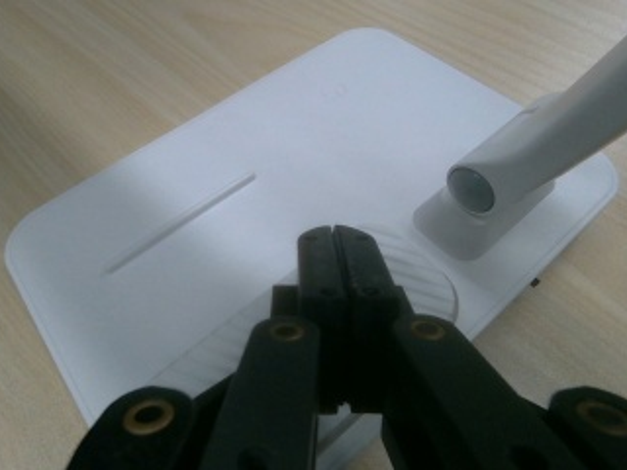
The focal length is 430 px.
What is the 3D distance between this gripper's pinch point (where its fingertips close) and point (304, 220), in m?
0.024

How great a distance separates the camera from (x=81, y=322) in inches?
4.57

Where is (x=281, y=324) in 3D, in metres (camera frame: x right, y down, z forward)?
(-0.006, 0.015, 0.073)

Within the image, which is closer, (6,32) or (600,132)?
(600,132)

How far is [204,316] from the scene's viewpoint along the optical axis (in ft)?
0.381

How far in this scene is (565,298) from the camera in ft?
0.450

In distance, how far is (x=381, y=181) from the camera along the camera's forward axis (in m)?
0.141

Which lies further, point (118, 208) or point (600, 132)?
point (118, 208)

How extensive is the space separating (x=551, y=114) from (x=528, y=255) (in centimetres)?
5.2

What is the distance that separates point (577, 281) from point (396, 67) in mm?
102

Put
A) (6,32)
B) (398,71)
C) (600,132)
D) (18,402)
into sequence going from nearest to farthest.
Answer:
(600,132), (18,402), (398,71), (6,32)

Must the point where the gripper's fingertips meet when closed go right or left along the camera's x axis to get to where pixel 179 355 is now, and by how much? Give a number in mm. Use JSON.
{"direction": "left", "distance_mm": 33}

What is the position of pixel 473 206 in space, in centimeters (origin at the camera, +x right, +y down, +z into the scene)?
(4.1, -0.7, 11.3)

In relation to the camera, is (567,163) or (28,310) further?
(28,310)

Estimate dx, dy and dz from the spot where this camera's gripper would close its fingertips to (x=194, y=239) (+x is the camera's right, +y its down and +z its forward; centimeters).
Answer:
(-4.0, -0.5, 1.6)

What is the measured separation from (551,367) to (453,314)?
0.130 ft

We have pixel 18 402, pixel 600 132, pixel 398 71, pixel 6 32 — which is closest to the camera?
pixel 600 132

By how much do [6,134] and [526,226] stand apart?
0.200 metres

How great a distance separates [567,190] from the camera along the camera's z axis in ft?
0.450

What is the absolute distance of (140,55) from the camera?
0.196 m

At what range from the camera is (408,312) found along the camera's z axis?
0.081m

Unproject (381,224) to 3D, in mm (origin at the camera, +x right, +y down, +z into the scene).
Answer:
(20, -3, 131)

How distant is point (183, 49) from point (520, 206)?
0.532 feet

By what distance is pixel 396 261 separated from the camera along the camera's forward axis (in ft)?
0.358

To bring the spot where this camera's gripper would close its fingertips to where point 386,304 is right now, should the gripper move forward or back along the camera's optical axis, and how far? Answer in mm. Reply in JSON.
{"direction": "back", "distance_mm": 35}

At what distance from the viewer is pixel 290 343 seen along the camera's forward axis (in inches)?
2.66
